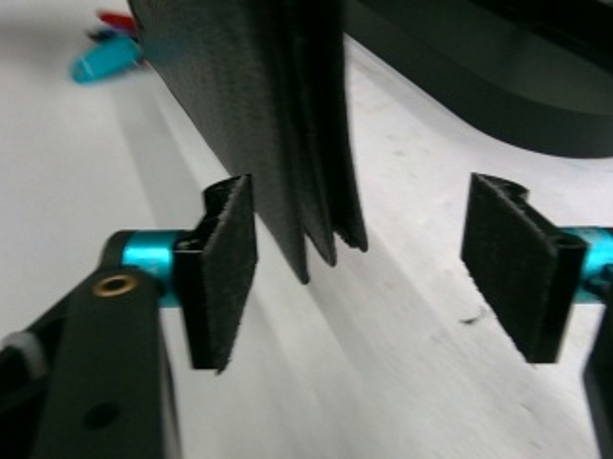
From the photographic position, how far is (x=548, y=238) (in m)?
0.079

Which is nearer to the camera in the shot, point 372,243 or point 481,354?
point 481,354

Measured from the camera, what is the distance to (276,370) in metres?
0.155

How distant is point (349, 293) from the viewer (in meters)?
0.175

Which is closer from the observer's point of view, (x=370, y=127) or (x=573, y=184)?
(x=573, y=184)

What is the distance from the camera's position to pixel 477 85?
231 millimetres

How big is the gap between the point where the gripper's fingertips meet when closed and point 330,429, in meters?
0.066

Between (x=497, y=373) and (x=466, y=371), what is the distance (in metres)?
0.011

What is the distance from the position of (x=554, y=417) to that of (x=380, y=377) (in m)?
0.061

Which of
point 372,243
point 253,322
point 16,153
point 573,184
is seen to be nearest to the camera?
point 253,322

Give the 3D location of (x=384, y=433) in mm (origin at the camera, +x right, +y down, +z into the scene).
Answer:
(26, 69, 138)

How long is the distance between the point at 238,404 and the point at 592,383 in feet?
0.365

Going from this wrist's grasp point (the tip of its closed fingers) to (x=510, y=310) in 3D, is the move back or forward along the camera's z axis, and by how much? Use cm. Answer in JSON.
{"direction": "back", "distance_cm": 1.9}

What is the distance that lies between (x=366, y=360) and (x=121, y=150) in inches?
7.23

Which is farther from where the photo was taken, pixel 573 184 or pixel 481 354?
pixel 573 184

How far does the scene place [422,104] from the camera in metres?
0.266

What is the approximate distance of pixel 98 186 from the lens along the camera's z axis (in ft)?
0.738

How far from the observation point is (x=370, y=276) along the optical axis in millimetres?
180

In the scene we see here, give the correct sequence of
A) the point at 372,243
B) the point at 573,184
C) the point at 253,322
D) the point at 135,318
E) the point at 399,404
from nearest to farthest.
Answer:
the point at 135,318 < the point at 399,404 < the point at 253,322 < the point at 372,243 < the point at 573,184

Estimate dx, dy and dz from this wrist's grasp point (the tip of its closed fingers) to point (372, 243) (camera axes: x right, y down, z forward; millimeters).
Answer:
(16, -2, 80)

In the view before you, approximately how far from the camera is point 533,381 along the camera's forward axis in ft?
0.480

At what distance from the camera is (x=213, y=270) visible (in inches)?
3.14

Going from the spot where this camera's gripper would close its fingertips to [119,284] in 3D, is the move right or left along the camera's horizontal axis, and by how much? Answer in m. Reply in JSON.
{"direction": "left", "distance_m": 0.047}

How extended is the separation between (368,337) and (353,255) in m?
0.040

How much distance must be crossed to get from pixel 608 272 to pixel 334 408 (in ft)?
0.325

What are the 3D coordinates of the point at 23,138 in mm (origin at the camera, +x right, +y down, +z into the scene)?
(-168, -54, 254)

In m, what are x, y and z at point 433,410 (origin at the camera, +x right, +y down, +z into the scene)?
(0.044, 0.063, 0.142)
